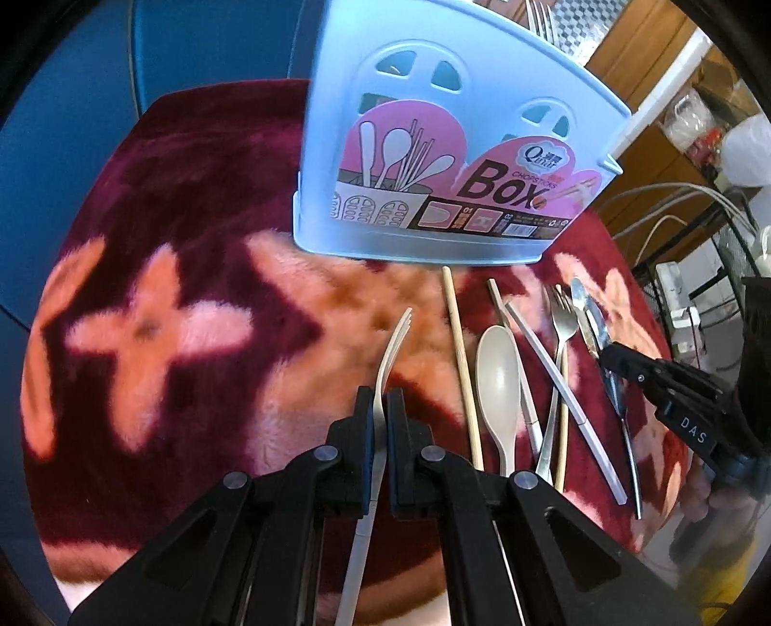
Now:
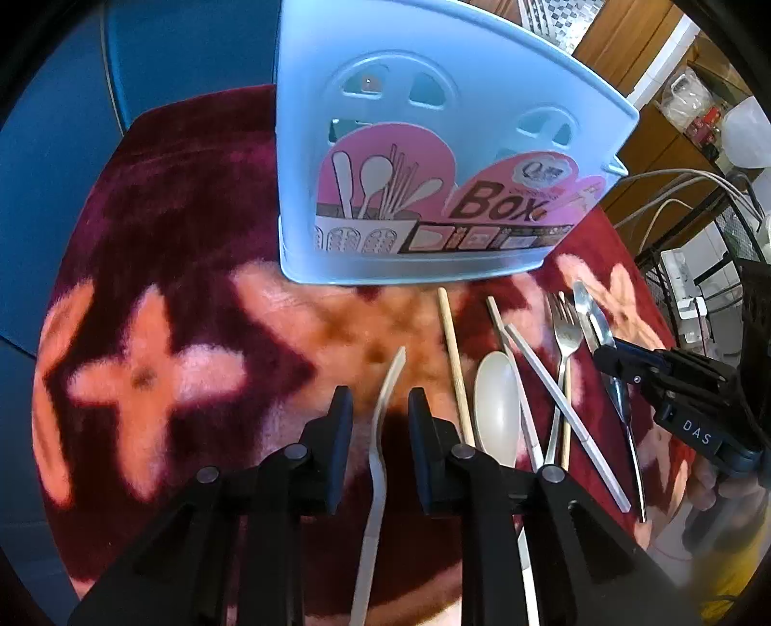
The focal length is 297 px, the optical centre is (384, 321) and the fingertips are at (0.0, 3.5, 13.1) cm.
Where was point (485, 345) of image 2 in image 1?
[486, 322]
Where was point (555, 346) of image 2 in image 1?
[552, 331]
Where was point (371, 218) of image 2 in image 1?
[387, 189]
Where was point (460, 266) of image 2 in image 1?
[464, 249]
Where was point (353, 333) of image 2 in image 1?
[361, 300]
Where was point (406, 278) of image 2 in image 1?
[413, 256]
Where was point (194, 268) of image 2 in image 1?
[210, 232]
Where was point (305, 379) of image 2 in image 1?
[311, 339]
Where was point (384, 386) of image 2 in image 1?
[388, 350]
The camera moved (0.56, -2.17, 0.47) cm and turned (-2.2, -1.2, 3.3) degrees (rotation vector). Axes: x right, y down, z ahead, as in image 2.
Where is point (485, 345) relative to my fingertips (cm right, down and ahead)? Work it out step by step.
Same point in image 1: (486, 322)
Lens distortion: small
Corrected for the turn = (486, 322) rotated by (2.2, 1.2, -3.3) degrees = (493, 304)
Disparity in y = 304 − 345 = -41 px
Pixels from centre = 304 − 321 = -17 px
Depth = (focal length × move down − pixels from centre × move ahead) ÷ disparity = (297 × (-2.17) − (-17) × 0.47) ÷ (-41) = (-644.49 − (-7.99)) ÷ (-41) = -636.5 ÷ (-41) = 15.5 cm
Right of the camera ≈ 5.5 cm
Down from the camera ≈ 1.3 cm
Offset = (right, down, depth) − fingertips = (5.5, 1.3, 15.5) − (0.0, 3.5, 13.1) = (5.5, -2.2, 2.4) cm
Between the fingers? no
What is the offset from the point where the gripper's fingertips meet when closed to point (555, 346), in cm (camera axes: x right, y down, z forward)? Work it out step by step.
Same point in image 1: (552, 331)
Lens distortion: large, but it mostly cancels out here
Corrected for the turn = (552, 331) rotated by (2.2, 1.2, -3.3) degrees = (560, 310)
Disparity in y = 310 − 346 = -36 px
Pixels from centre = 310 − 321 = -11 px
Depth = (focal length × move down − pixels from centre × move ahead) ÷ disparity = (297 × (-2.17) − (-11) × 0.47) ÷ (-36) = (-644.49 − (-5.17)) ÷ (-36) = -639.32 ÷ (-36) = 17.8 cm
Right of the camera ≈ 11.6 cm
Down from the camera ≈ 1.7 cm
Offset = (right, down, depth) − fingertips = (11.6, 1.7, 17.8) − (0.0, 3.5, 13.1) = (11.6, -1.8, 4.7) cm
Between the fingers? no
